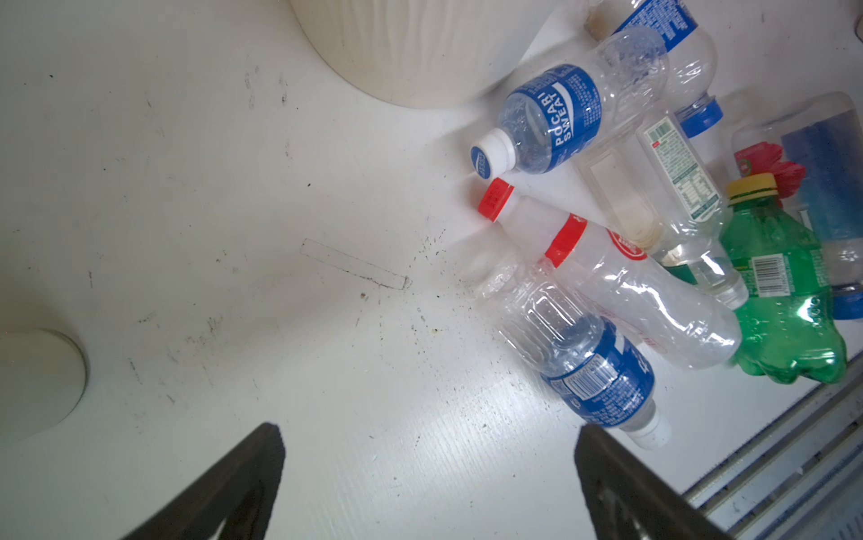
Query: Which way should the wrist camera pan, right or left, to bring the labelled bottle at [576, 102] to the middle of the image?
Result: right
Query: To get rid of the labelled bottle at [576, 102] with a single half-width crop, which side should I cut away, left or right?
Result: right
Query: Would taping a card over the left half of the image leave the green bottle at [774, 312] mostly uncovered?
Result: yes
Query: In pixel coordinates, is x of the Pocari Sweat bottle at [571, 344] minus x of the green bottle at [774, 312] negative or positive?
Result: negative
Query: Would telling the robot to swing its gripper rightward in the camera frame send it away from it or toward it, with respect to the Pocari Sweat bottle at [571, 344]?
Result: toward it
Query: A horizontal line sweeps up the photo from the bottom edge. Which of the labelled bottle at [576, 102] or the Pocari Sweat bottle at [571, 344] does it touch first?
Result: the Pocari Sweat bottle
